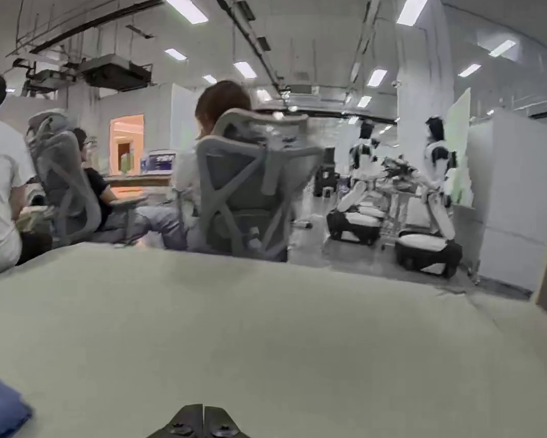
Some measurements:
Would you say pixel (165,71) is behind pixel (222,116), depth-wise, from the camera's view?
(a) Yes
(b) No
a
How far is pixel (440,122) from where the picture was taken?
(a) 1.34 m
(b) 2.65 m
b
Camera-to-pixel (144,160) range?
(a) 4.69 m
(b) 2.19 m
b
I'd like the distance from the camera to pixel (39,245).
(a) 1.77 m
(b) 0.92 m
b
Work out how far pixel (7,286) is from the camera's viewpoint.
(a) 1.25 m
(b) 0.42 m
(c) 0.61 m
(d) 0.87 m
c
